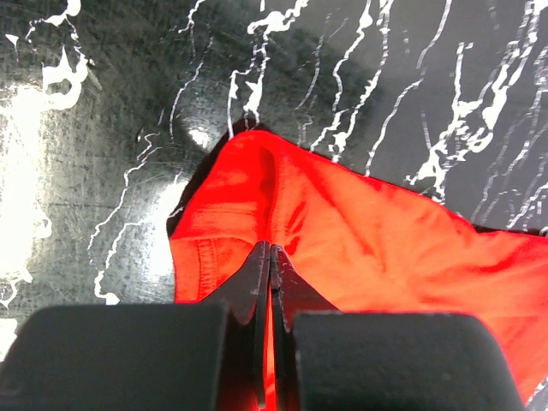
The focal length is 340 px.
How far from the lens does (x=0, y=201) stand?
0.16m

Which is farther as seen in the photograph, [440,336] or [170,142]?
[170,142]

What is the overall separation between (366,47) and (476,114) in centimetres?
11.7

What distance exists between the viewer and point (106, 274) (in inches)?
7.62

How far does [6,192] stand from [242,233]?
0.12 m

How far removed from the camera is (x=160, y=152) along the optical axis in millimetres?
178

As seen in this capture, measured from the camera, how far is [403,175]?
0.820 ft

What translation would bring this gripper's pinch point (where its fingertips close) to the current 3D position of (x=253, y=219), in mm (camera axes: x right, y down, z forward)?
(-11, -13, 50)

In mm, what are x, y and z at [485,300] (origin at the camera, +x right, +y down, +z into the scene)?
(222, 96, 348)

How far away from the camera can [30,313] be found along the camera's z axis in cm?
18.6

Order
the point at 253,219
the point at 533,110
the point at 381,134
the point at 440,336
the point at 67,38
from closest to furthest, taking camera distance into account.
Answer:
the point at 440,336
the point at 67,38
the point at 253,219
the point at 381,134
the point at 533,110

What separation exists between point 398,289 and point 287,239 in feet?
0.45

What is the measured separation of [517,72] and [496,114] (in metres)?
0.03

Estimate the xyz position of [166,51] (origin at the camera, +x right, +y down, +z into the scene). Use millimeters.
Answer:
(-53, -76, 160)

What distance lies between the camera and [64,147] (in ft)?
0.53

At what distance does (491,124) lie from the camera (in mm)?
264

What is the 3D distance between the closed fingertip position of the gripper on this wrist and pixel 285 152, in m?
0.07

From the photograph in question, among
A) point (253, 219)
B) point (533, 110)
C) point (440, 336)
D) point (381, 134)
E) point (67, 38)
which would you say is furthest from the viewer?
point (533, 110)

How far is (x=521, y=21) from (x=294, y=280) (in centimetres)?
26.6

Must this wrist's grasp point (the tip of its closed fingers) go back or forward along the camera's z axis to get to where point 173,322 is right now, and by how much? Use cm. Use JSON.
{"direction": "back", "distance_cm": 11.6}

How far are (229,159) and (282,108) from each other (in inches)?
1.71

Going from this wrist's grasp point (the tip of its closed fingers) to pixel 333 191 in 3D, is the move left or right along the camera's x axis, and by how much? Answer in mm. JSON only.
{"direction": "right", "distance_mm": 40}

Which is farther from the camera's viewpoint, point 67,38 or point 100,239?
point 100,239

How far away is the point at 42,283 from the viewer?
0.596 ft

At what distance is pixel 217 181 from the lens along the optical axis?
7.54 inches

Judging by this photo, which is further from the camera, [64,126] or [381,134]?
[381,134]

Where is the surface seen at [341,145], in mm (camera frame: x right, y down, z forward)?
(43, -42, 219)
